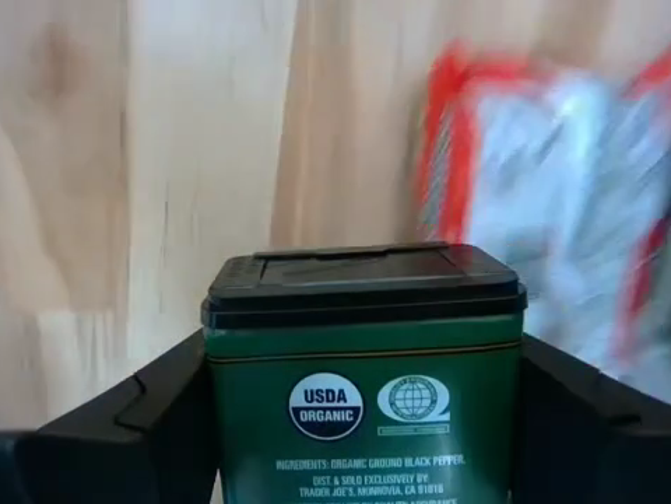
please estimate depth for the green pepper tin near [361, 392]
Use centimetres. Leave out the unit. 7.6
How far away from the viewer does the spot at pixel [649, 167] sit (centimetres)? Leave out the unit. 17.2
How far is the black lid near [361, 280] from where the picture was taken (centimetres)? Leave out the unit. 7.8
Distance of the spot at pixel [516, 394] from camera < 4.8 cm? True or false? false
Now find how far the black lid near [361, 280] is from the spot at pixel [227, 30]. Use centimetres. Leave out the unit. 8.9
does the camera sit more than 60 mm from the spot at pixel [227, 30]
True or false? true
